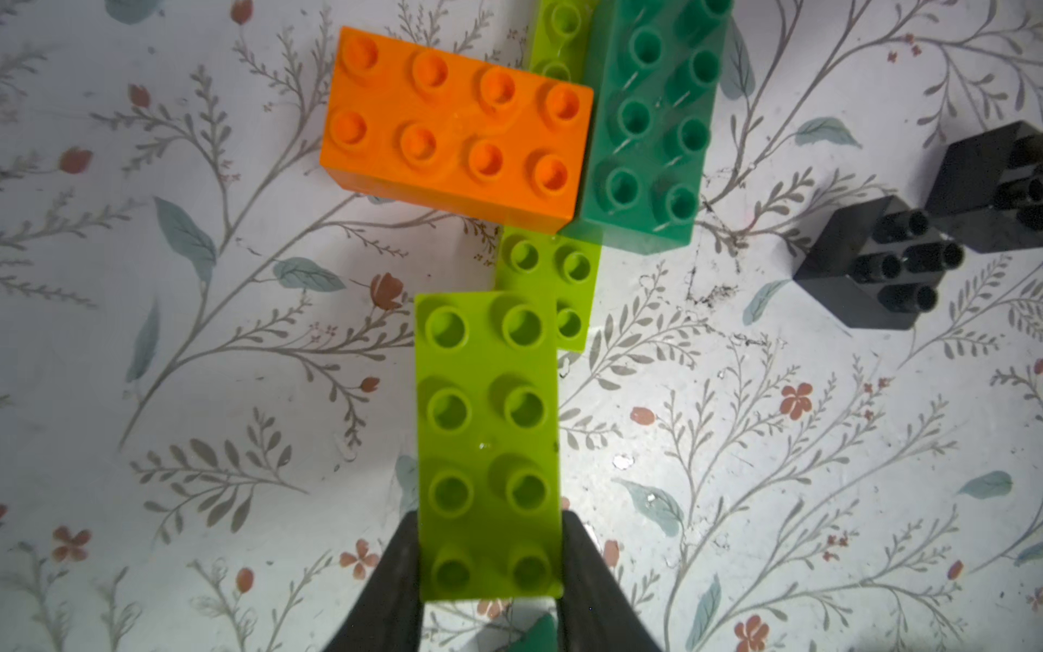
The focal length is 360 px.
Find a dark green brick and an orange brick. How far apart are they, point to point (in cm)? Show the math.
Dark green brick: pixel (648, 125), depth ≈ 8.9 cm
Orange brick: pixel (458, 135), depth ≈ 9.2 cm
Difference across the image ≈ 4.7 cm
Depth difference = 9.2 − 8.9 = 0.3 cm
Distance = √(difference across the image² + depth difference²) = √(4.7² + 0.3²) = 4.7 cm
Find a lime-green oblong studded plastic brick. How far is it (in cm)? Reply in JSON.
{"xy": [489, 429], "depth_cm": 7.5}
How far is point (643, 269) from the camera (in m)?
0.130
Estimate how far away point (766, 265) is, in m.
0.134
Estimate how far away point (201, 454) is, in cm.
12.1
